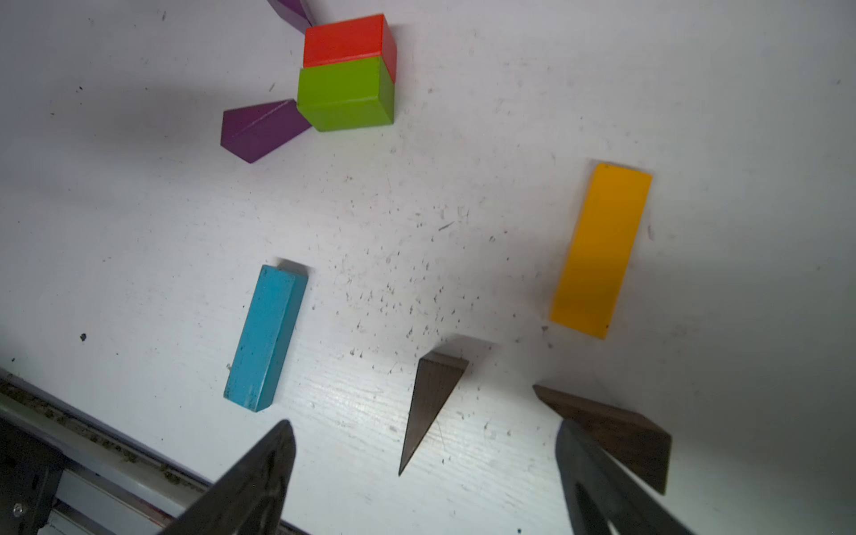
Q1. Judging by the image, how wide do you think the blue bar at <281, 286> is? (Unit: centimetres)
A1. 3.3 cm wide.

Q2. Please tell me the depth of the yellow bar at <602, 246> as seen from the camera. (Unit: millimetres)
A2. Close to 167 mm.

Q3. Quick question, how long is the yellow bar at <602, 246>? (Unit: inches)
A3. About 3.5 in, I think.

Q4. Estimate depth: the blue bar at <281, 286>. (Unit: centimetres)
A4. I'd say 20.8 cm.

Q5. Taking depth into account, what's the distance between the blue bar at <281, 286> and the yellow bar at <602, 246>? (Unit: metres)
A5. Straight line: 0.204 m.

